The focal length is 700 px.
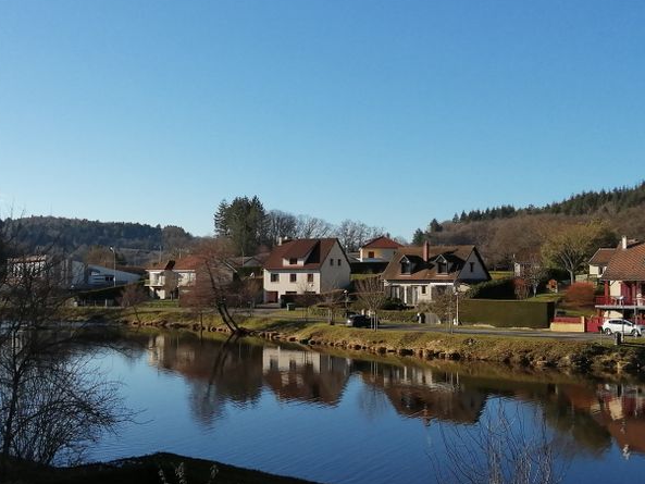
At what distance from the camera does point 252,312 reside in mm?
64570

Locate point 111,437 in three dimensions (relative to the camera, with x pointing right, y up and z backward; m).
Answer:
(-7.07, -6.57, -23.06)

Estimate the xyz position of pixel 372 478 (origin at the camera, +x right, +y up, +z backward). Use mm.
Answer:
(1316, -6300, -18778)

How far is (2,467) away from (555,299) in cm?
5531

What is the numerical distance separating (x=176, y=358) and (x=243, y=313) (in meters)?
18.8

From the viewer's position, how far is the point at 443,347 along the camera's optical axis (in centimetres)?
4380

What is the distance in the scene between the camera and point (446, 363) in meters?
41.2

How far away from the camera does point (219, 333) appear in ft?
194

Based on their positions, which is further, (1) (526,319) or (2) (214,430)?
(1) (526,319)

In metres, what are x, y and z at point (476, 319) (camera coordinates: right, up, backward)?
(11.54, -5.83, -53.48)

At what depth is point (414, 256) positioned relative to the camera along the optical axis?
6849cm

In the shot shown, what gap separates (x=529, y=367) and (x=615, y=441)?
15923 mm

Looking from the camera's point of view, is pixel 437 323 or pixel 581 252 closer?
pixel 437 323

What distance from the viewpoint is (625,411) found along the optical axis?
27.9 m

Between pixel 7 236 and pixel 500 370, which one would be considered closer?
pixel 7 236

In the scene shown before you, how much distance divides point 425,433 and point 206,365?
19.8 meters

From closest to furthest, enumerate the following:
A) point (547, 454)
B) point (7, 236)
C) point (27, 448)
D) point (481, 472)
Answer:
point (547, 454)
point (481, 472)
point (27, 448)
point (7, 236)

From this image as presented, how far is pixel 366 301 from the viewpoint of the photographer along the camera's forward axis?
5668 centimetres

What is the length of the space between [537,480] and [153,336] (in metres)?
51.8

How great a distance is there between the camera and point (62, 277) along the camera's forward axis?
57.3ft

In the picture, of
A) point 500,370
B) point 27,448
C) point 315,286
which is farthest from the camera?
point 315,286

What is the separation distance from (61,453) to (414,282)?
2028 inches

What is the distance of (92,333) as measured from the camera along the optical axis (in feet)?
89.6
